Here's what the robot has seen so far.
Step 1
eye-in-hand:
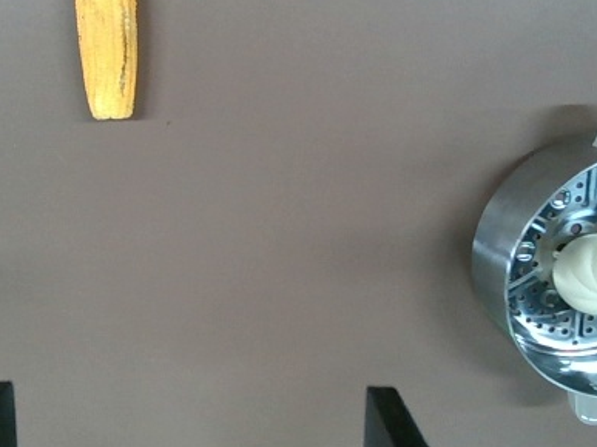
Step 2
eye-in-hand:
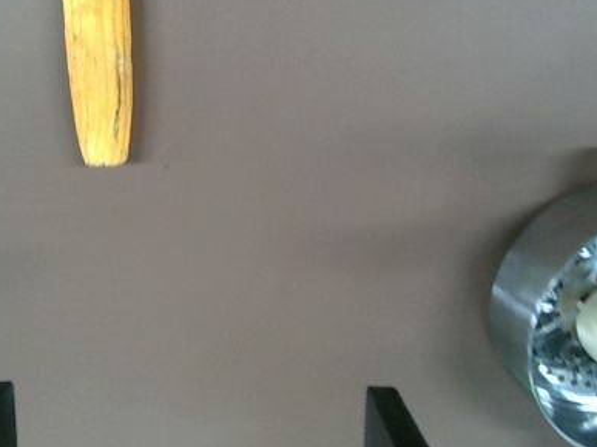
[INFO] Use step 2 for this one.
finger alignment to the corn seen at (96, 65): Left: 9 cm, then up: 11 cm
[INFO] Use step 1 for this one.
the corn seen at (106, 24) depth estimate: 49 cm
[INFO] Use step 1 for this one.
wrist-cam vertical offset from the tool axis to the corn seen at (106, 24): Up: 15 cm
